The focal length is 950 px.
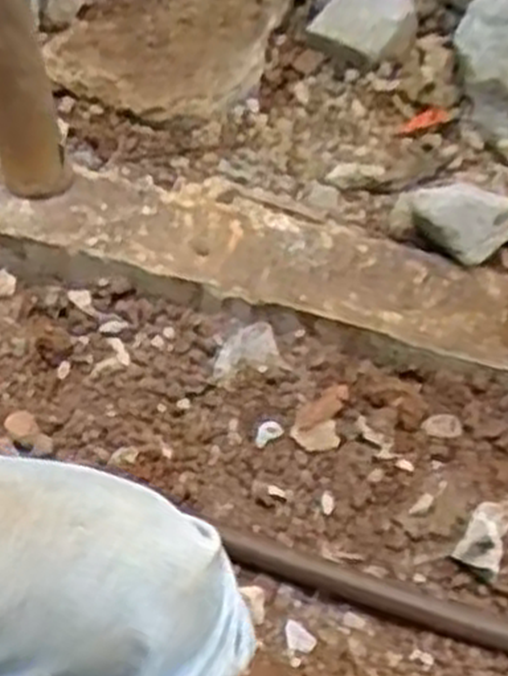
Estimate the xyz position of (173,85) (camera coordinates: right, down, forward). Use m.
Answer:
(-0.098, -0.300, 1.207)

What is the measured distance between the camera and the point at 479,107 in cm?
114.3

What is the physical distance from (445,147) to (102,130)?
0.409 metres

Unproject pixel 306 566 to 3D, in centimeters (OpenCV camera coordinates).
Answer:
(4.4, 19.2, 78.1)

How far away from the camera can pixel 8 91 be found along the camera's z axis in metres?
0.965

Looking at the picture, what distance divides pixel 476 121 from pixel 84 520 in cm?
89.8

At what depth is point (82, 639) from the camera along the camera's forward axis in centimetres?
35.8

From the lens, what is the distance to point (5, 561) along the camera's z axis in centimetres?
35.9

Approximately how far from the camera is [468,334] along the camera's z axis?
0.917 metres

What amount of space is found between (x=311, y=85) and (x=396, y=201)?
272 mm

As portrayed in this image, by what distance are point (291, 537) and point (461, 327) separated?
0.878 feet

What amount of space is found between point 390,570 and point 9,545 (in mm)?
510

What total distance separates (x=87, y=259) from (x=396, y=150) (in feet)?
1.315

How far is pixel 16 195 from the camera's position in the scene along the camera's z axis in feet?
3.414

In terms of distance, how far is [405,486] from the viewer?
82.8 cm

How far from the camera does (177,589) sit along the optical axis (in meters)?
0.373

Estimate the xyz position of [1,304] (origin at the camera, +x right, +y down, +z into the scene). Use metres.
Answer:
(-0.263, -0.033, 0.999)

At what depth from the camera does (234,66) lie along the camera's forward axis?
1.261m
